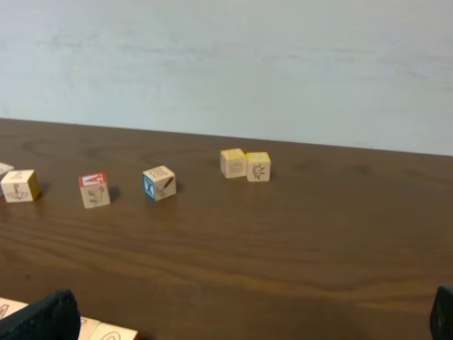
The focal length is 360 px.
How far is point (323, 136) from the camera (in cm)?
57.4
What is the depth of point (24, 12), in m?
0.56
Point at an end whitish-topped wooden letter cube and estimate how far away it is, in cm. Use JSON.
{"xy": [20, 184], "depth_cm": 41.8}
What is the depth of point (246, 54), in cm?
52.9
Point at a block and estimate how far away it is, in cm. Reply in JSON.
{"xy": [158, 177], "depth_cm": 43.2}
